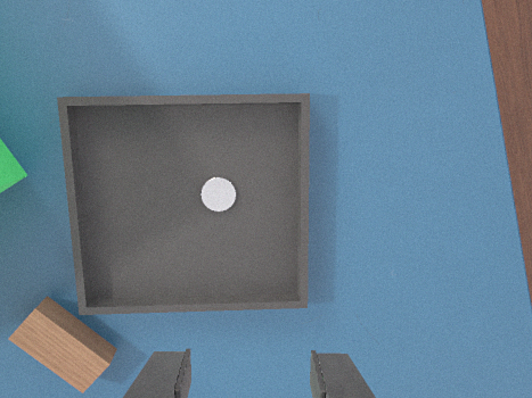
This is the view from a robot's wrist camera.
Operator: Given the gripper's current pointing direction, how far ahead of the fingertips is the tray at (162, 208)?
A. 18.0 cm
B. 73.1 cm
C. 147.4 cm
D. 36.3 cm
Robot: A.
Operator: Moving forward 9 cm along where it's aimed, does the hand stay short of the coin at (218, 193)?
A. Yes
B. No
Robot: A.
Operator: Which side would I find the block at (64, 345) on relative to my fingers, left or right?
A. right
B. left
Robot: B.
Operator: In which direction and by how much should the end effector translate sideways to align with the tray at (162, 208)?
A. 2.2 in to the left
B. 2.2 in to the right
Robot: A.
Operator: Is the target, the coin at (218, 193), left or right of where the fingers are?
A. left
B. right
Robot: A.
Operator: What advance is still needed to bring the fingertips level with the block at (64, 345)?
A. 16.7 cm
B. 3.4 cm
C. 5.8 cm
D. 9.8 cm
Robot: A.
